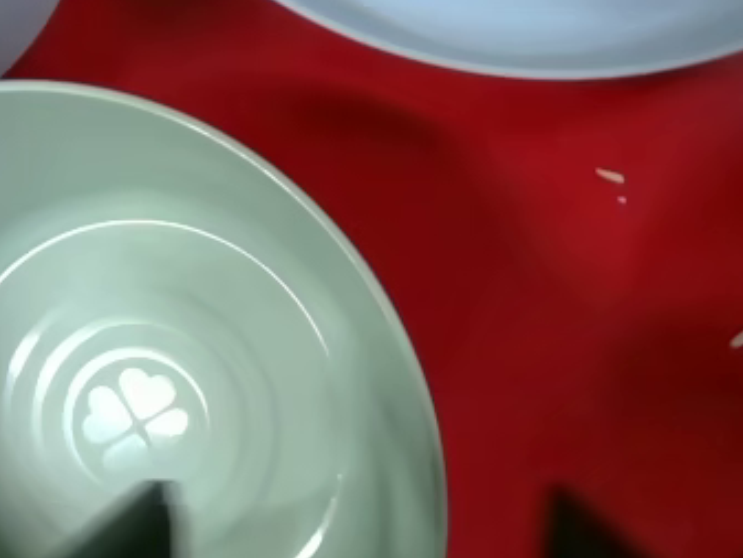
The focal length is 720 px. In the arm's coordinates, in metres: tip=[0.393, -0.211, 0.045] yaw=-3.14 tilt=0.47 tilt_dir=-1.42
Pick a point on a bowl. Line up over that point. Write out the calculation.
Bowl: pixel (27, 307)
Where the gripper would land: (375, 446)
Error right in the image ≈ -0.074 m
Error up in the image ≈ 0.024 m
Image right, in the arm's axes = (cos(yaw), sin(yaw)) = (cos(-3.14), sin(-3.14)) = (-1.000, -0.002)
Image up, in the arm's axes = (-sin(yaw), cos(yaw)) = (0.002, -1.000)
Move = error right × image right + error up × image up = -0.074 × (-1.000, -0.002) + 0.024 × (0.002, -1.000) = (0.074, -0.024) m
Target = tip + move = (0.393, -0.211) + (0.074, -0.024) = (0.467, -0.235) m
Distance to move = √(0.074² + (-0.024)²) = 0.078 m
Lined up to begin with (within 0.02 m)? 0.078 ≥ 0.02, so no
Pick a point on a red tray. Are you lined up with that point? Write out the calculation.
Red tray: pixel (576, 296)
Where the gripper would land: (375, 446)
Error right in the image ≈ 0.040 m
Error up in the image ≈ 0.028 m
Image right, in the arm's axes = (cos(yaw), sin(yaw)) = (cos(-3.14), sin(-3.14)) = (-1.000, -0.002)
Image up, in the arm's axes = (-sin(yaw), cos(yaw)) = (0.002, -1.000)
Move = error right × image right + error up × image up = 0.040 × (-1.000, -0.002) + 0.028 × (0.002, -1.000) = (-0.040, -0.028) m
Target = tip + move = (0.393, -0.211) + (-0.040, -0.028) = (0.353, -0.239) m
Distance to move = √((-0.040)² + (-0.028)²) = 0.049 m
Lined up (within 0.02 m)? 0.049 ≥ 0.02, so no
